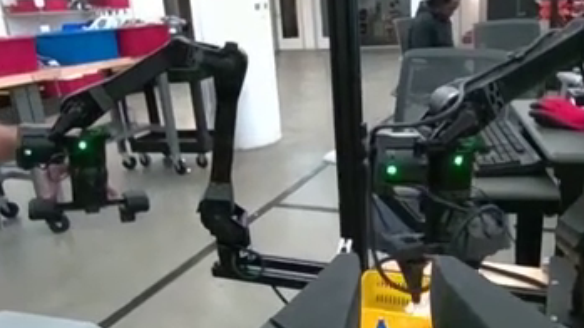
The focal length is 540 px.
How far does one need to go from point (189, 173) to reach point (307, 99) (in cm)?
154.4

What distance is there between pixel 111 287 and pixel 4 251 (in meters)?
0.931

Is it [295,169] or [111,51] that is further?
[295,169]

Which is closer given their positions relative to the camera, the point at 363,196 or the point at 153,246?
the point at 363,196

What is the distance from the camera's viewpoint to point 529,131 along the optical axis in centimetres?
135.8

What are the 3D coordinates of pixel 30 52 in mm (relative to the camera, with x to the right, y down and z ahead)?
(-1412, -603, 3119)

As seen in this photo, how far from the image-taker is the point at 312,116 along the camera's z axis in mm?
5270

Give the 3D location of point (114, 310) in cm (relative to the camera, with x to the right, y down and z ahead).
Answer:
(-81.1, 67.9, 256.0)

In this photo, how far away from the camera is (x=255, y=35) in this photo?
4250mm

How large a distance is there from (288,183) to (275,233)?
82.3 centimetres

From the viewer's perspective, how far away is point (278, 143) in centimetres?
482.1

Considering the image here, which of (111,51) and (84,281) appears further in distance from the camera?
(111,51)

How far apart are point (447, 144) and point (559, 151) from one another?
0.656 metres

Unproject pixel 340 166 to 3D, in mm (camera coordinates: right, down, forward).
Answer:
(77, 5, 838)

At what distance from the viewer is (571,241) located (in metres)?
0.727

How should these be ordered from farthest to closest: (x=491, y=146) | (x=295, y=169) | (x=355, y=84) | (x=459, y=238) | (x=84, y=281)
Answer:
(x=295, y=169), (x=84, y=281), (x=491, y=146), (x=355, y=84), (x=459, y=238)

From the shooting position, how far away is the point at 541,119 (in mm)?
1384

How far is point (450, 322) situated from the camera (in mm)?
85

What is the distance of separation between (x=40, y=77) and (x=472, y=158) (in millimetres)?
2841

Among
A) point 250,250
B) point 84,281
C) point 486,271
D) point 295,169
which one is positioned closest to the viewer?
point 486,271

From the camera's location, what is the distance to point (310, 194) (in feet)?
11.957

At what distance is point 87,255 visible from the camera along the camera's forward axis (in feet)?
10.392

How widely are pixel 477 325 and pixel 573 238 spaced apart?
752mm
